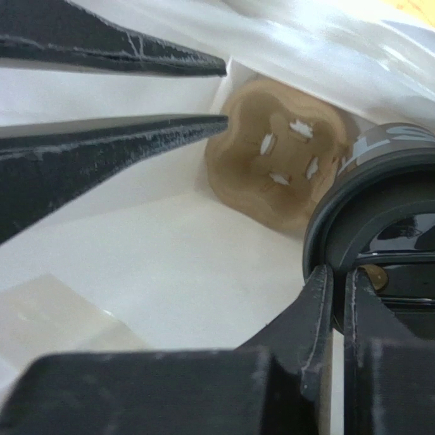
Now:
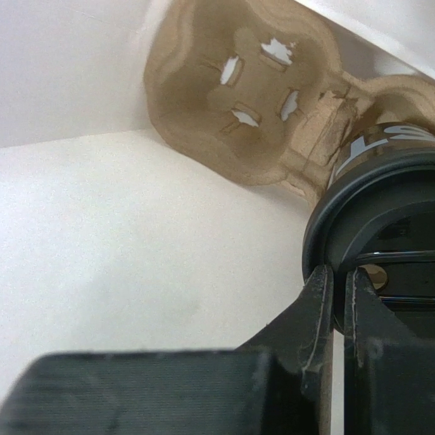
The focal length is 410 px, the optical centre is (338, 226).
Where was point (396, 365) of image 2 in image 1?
on the gripper
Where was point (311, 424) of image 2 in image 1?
on the gripper
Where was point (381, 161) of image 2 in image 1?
moved
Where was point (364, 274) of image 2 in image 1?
on the gripper
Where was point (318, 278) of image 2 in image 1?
on the gripper
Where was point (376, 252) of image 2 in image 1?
moved
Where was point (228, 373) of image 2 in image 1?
on the gripper
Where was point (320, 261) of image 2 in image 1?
on the gripper
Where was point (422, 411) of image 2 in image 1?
on the gripper
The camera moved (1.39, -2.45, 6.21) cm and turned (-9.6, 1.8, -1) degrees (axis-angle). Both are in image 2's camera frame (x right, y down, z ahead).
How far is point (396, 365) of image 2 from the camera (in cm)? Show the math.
Same point in image 1: it moves with the camera, so can't triangulate
Depth ≈ 3.3 cm
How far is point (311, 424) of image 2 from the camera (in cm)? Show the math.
Same point in image 1: it moves with the camera, so can't triangulate
Depth ≈ 5.8 cm
